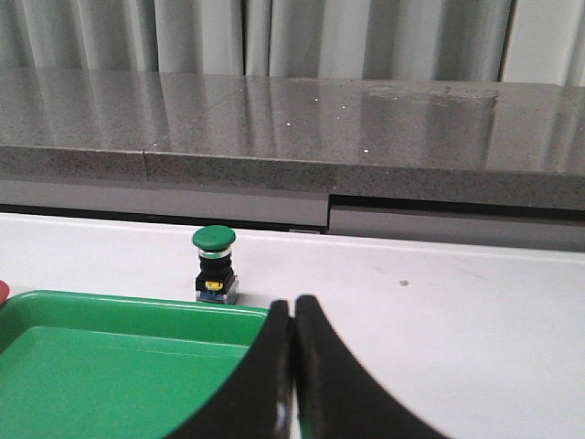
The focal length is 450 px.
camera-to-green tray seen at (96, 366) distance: 356 mm.
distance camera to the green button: 393 mm.
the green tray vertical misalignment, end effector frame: Down: 169 mm.
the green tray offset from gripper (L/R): Left: 156 mm.
